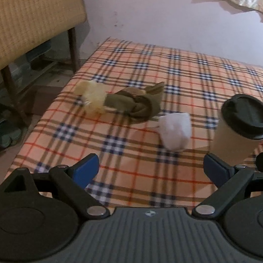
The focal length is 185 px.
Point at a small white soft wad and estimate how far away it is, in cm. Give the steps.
Position in the image: (174, 131)
Endpoints: (173, 113), (175, 151)
Apparent size = √((175 - 173)² + (151 - 113)²) = 38 px
Physical size ≈ 6.8 cm
Depth = focal length × physical size / apparent size = 185 × 6.8 / 38 = 33.1 cm
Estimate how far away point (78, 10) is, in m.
0.806
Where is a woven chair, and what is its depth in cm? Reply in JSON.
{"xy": [12, 12], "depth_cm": 46.0}
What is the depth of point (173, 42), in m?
1.071
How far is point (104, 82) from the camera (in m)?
0.460
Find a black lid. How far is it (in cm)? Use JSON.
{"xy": [242, 128], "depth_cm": 22.6}
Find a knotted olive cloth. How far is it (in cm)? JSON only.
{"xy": [136, 102], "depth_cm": 36.3}
